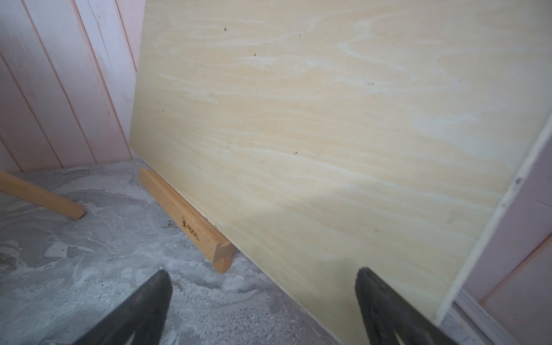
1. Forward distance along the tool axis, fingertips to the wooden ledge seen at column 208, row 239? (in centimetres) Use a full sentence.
Projected onto the approach axis, the distance from the fingertips to the wooden ledge seen at column 208, row 239 comes to 7.5 centimeters.
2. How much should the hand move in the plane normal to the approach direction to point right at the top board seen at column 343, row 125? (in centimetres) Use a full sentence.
For the TCP to aim directly at the top board, the required in-plane correction is 4.8 centimeters right and 5.8 centimeters up.
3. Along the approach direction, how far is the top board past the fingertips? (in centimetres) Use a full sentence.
In the gripper's forward direction, the gap from the tips to the top board measures 5.7 centimeters.
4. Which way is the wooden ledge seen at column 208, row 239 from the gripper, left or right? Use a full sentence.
Aligning the TCP with the wooden ledge seen at column 208, row 239 requires a shift to the left.
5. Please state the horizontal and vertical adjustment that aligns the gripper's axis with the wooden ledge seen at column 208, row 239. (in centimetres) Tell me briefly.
Shift 5.7 centimeters left and 5.0 centimeters down.
